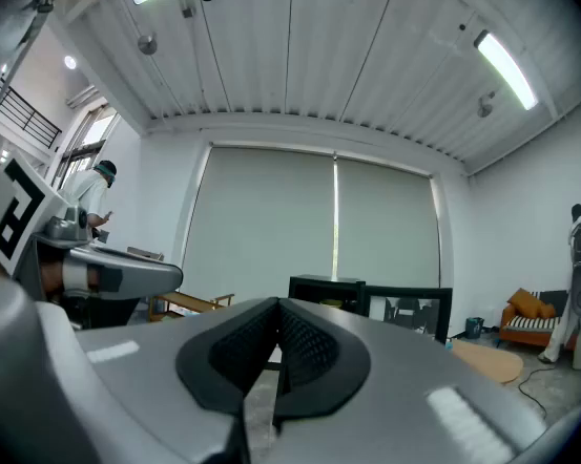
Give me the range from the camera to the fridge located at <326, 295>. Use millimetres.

It's roughly 897mm from the lens.

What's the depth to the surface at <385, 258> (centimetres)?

It's about 184.8cm away.

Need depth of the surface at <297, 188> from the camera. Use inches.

Close to 74.9in.

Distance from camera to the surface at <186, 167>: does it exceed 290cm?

no

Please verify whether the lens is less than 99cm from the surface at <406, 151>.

no

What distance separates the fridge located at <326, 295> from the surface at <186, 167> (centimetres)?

Looks like 206.5cm.

